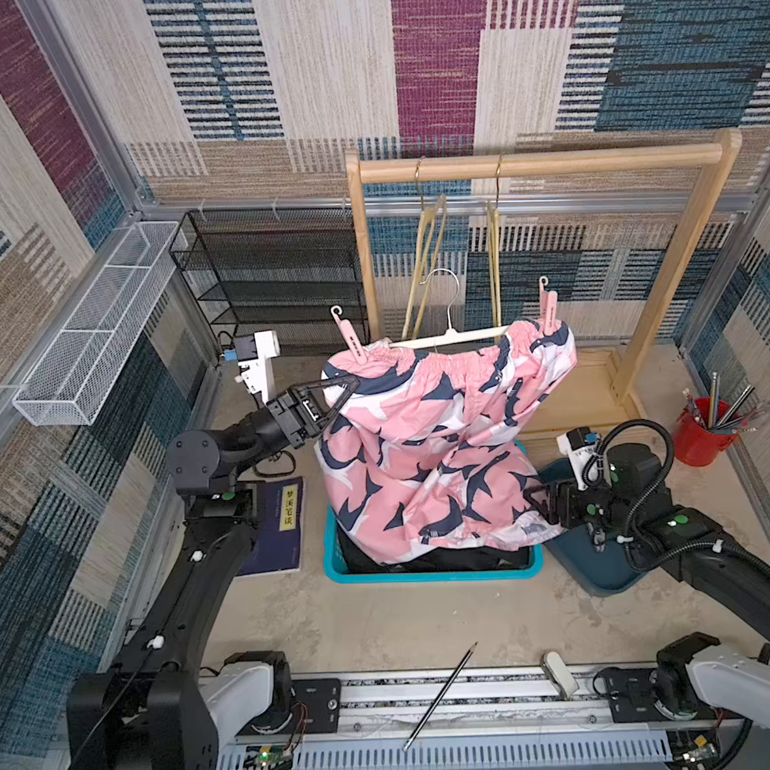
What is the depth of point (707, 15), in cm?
73.9
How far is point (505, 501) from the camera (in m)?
0.825
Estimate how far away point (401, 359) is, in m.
0.620
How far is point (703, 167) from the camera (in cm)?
68.5
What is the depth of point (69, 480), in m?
0.776
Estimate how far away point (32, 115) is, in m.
0.714
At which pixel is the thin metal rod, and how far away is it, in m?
(443, 694), 0.761 m
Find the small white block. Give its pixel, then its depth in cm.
(554, 664), 75.3 cm
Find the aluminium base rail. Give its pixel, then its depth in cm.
(507, 717), 74.2 cm
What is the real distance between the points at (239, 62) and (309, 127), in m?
0.135
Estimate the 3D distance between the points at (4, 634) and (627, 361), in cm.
109.6
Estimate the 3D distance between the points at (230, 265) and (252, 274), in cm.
4.8
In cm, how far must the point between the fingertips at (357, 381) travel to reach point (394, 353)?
5.9
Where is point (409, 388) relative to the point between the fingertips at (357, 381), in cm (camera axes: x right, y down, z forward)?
6.5, 0.8, 0.6
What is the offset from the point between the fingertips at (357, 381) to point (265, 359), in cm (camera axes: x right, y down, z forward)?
-10.3, -2.5, -3.5
